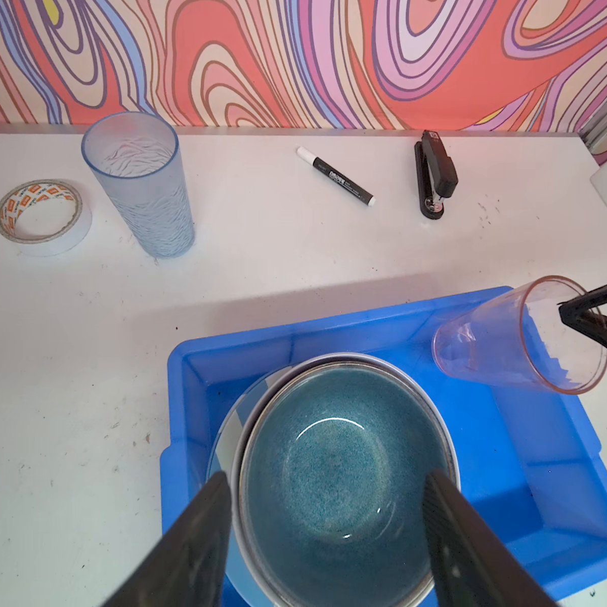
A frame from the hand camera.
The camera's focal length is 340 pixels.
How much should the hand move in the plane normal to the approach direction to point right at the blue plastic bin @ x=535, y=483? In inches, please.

Right by 9.0 inches; down by 9.8 inches

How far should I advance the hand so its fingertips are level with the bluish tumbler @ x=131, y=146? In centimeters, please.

32.4 centimeters

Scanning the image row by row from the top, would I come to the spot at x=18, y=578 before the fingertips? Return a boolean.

False

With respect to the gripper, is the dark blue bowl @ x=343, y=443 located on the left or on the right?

Right

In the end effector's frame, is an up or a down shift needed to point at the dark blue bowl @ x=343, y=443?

Down

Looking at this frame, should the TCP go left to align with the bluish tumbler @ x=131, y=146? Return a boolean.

True

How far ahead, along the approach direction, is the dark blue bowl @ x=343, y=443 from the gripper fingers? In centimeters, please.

13.7 centimeters

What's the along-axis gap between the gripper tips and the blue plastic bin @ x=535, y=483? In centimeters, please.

18.2 centimeters

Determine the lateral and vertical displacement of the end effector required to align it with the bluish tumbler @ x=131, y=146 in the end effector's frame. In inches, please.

Left by 7.9 inches; up by 2.4 inches

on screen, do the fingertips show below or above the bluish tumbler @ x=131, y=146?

Below

